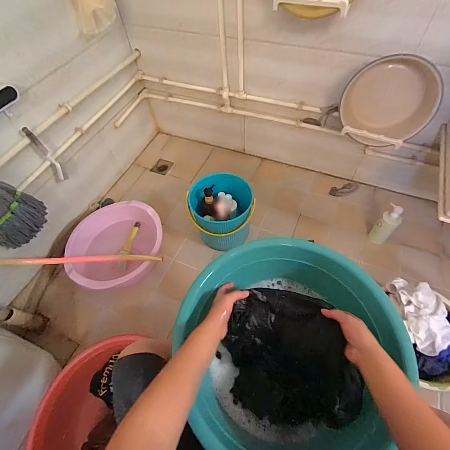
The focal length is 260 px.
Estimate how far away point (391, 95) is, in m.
0.826
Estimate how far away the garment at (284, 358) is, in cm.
53.9
